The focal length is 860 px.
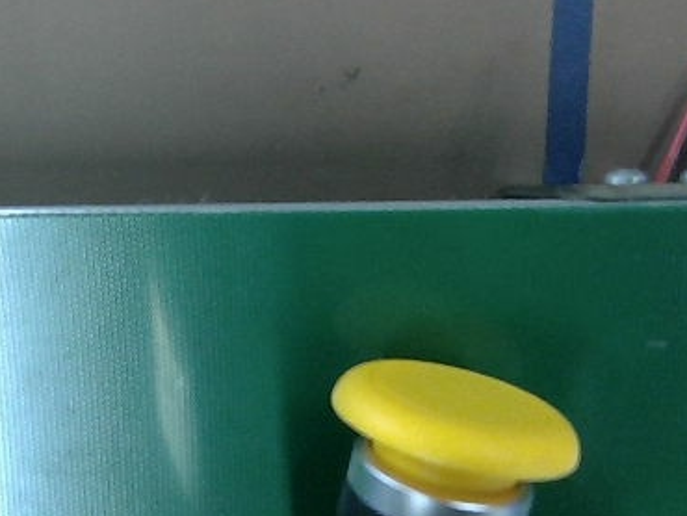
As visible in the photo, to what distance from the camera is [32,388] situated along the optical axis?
0.526ft

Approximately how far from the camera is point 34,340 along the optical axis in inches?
6.25

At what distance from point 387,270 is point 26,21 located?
0.128 metres

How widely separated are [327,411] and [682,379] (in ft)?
0.218

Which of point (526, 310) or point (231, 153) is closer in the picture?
point (526, 310)

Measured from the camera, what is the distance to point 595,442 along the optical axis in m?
0.163

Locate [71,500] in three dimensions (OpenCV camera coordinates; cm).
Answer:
(-5.2, 4.7, 16.3)

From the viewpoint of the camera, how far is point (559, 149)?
22.6 cm

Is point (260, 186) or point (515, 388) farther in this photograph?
point (260, 186)

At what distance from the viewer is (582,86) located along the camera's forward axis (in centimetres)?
22.4

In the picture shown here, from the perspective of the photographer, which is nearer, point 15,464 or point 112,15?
point 15,464

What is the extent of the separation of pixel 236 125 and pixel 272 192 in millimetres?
19

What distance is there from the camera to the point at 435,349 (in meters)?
0.159

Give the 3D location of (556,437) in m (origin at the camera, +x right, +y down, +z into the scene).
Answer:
(0.034, 0.029, 0.139)

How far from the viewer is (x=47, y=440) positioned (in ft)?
0.530

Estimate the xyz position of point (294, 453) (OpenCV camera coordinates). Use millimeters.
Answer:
(-9, 37, 163)

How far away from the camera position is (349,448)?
0.162 metres

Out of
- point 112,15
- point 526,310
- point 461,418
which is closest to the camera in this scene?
point 461,418

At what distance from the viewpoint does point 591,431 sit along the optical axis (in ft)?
0.535

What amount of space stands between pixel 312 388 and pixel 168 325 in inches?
1.16

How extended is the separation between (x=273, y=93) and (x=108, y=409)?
99 millimetres

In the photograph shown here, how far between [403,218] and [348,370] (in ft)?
0.099

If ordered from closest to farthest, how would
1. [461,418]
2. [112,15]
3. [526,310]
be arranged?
[461,418] → [526,310] → [112,15]
